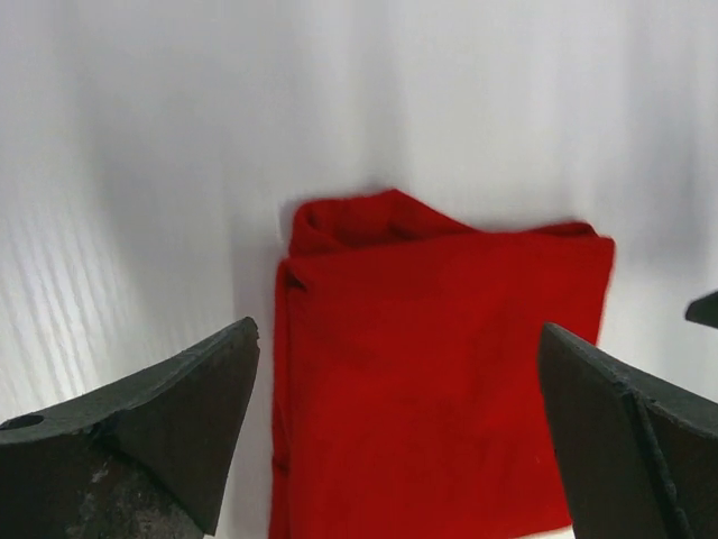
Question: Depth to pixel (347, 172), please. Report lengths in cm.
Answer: 25.9 cm

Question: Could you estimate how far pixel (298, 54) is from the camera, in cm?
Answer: 24.0 cm

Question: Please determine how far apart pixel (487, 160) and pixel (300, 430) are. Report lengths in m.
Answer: 0.189 m

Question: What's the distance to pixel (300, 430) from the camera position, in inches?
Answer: 9.7 in

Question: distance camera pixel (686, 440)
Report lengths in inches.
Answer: 2.7 in

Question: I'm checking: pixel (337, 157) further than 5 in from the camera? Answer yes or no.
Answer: yes

